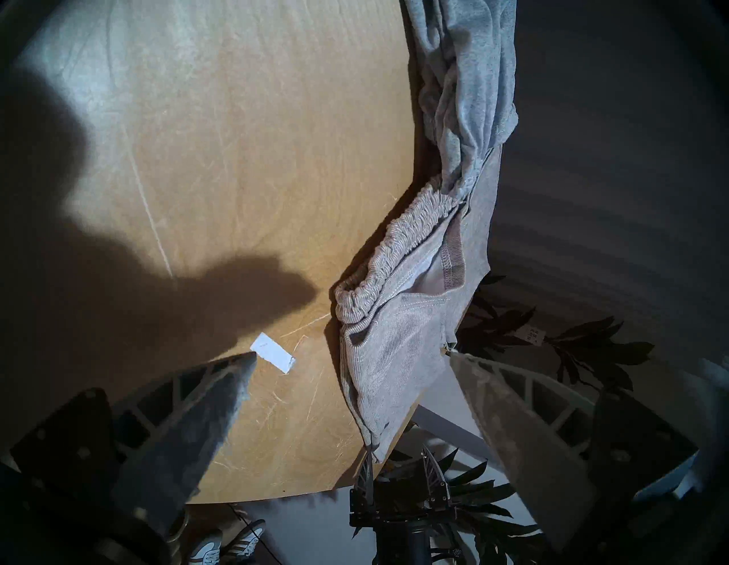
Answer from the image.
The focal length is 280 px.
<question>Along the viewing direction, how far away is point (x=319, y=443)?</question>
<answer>0.265 metres.</answer>
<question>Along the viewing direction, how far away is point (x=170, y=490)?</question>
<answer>0.055 metres.</answer>
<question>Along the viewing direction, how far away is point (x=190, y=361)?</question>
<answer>0.112 metres.</answer>
